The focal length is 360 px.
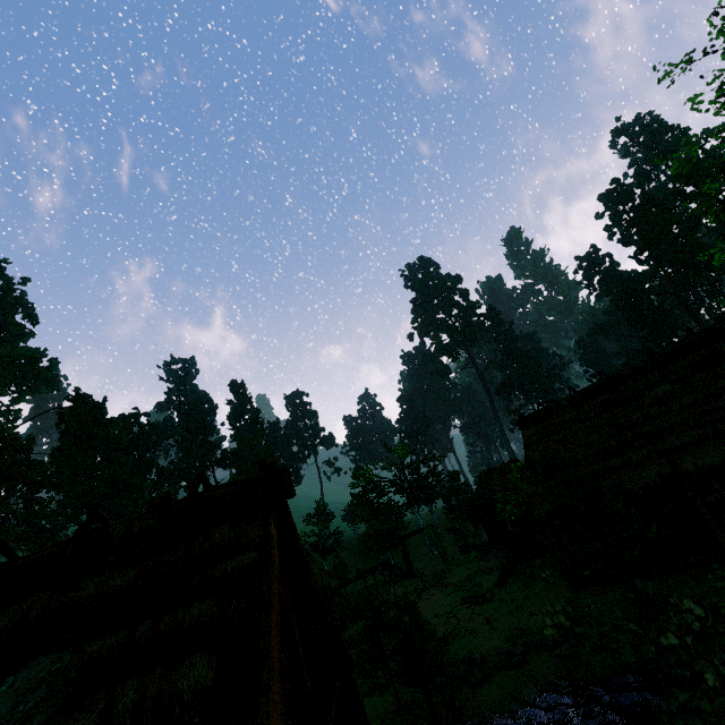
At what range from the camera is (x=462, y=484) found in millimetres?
53281

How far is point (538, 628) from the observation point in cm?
1502

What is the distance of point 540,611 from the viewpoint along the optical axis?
16.0 metres

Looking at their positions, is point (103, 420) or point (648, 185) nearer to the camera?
point (103, 420)

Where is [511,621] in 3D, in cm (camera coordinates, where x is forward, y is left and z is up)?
(1620, -666, -1157)

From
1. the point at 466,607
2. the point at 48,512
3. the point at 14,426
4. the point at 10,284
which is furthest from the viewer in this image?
the point at 10,284

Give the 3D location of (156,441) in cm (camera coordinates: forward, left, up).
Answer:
(6394, 3626, -1389)

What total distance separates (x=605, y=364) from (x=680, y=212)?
93.2ft

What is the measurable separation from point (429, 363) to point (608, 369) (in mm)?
34066

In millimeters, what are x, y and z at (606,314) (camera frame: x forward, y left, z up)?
(69312, -46678, 9206)

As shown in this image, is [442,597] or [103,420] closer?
[442,597]

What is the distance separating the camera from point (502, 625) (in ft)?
53.0

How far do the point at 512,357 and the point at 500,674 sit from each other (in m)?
63.4

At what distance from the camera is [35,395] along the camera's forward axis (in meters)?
52.8

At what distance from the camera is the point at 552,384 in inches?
2648

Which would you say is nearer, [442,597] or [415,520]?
[442,597]

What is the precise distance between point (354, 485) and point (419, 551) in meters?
12.9

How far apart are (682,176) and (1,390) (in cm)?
11124

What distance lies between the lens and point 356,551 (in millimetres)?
56125

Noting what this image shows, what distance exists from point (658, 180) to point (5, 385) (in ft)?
387

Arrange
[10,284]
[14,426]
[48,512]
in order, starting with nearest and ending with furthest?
[48,512], [14,426], [10,284]

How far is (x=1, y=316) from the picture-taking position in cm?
6009

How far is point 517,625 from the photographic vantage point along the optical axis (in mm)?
15742
